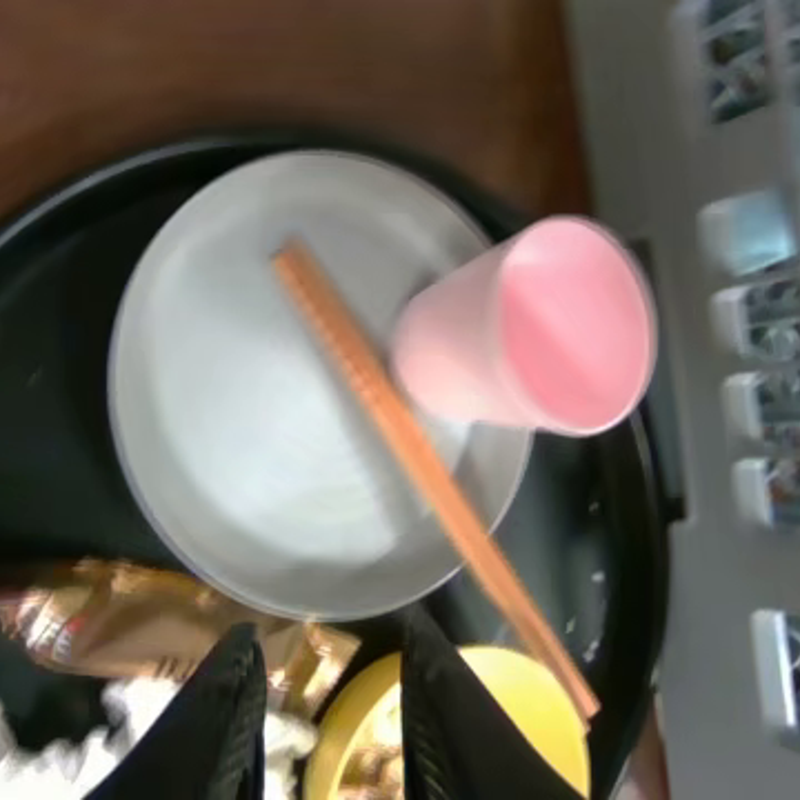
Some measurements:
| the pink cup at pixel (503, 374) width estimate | 0.099 metres |
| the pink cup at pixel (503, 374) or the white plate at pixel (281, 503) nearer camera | the pink cup |
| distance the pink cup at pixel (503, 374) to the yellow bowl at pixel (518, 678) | 0.134 metres |
